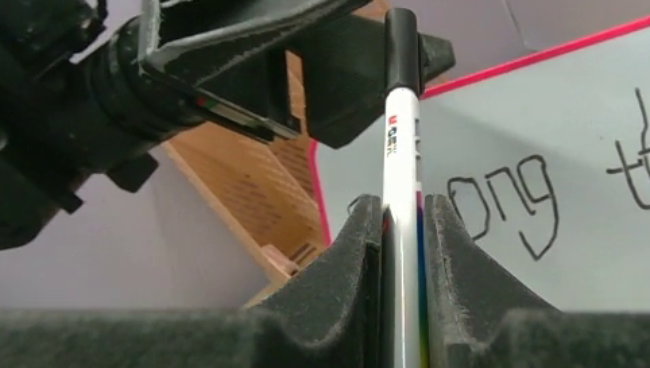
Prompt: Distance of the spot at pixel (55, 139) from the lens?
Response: From the lens, the spot at pixel (55, 139) is about 309 mm away.

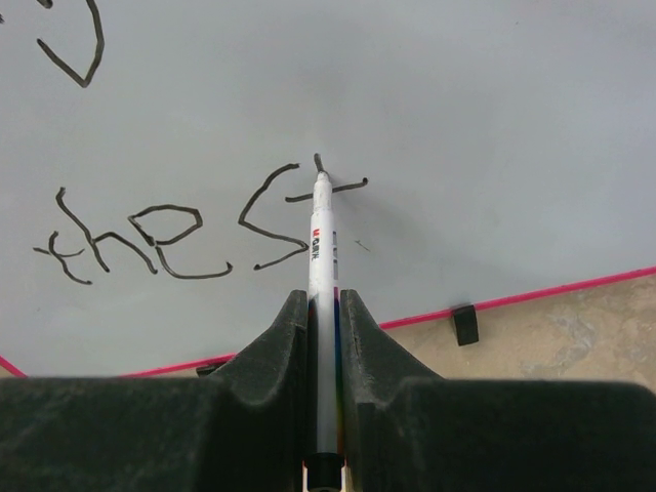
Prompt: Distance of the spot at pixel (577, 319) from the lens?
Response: From the lens, the spot at pixel (577, 319) is about 282 mm away.

